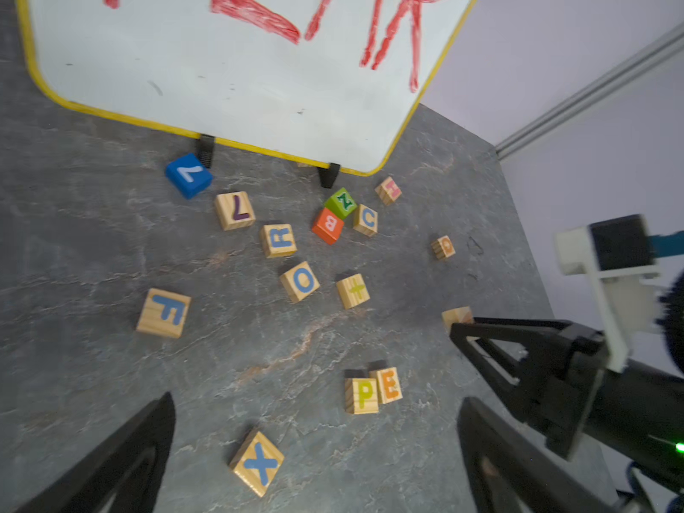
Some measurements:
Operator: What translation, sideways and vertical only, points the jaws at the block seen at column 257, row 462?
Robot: left: 0.039 m; down: 0.148 m
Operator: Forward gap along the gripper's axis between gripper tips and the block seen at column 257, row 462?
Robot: 0.068 m
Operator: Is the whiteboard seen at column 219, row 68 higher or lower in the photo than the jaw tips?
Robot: higher
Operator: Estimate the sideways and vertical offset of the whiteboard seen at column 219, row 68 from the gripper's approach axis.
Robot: left: 0.076 m; up: 0.109 m
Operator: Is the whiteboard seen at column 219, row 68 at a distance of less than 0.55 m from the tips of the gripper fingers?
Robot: yes
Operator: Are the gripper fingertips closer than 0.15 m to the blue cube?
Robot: no
